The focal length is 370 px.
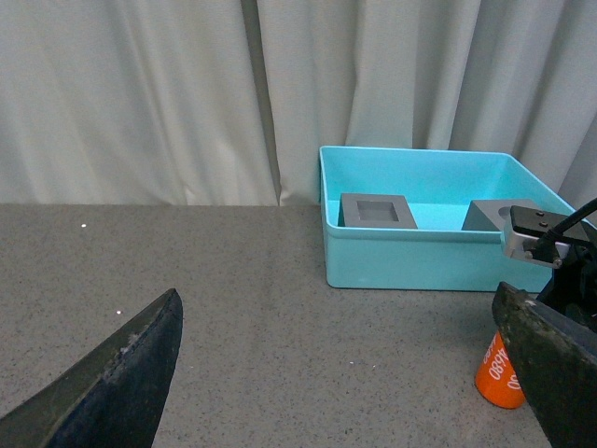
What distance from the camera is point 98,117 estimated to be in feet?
1.822

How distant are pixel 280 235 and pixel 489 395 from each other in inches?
13.51

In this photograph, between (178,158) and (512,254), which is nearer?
(512,254)

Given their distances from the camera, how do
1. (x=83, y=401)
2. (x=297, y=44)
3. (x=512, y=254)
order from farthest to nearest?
(x=297, y=44) > (x=512, y=254) > (x=83, y=401)

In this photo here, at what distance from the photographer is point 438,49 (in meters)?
0.540

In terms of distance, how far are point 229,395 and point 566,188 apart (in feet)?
2.246

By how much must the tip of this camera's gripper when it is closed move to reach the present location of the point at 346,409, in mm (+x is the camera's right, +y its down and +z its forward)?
(35, 149, 245)

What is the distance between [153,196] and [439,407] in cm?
52.6

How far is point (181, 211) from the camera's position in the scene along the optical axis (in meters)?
0.633

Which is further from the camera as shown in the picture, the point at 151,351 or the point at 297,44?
the point at 297,44

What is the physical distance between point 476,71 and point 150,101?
49.9 cm

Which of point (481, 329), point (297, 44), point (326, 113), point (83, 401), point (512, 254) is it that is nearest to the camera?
point (83, 401)

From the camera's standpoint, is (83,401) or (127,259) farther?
(127,259)

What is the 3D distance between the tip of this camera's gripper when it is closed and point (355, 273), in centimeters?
36.7

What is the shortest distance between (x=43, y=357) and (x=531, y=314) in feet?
1.482

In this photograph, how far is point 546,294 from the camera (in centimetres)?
29.9

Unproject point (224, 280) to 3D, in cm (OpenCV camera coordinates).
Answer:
(-9.7, 6.7, 49.1)

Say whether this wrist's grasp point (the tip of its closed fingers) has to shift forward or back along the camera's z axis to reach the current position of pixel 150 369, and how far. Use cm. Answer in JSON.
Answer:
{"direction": "back", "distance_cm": 2.1}

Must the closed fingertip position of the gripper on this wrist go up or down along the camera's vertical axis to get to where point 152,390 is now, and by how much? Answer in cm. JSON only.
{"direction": "down", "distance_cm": 1.7}

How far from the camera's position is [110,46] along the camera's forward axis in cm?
51.0

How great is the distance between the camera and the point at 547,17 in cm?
52.4

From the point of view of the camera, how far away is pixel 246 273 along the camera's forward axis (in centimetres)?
50.3

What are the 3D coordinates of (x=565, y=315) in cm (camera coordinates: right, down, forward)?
(20.5, 6.5, 28.2)

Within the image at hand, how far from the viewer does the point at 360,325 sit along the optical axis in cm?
43.3

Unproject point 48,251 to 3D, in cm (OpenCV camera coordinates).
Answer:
(-35.8, 3.1, 53.0)

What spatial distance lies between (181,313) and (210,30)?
0.496m

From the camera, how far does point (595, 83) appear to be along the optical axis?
21.86 inches
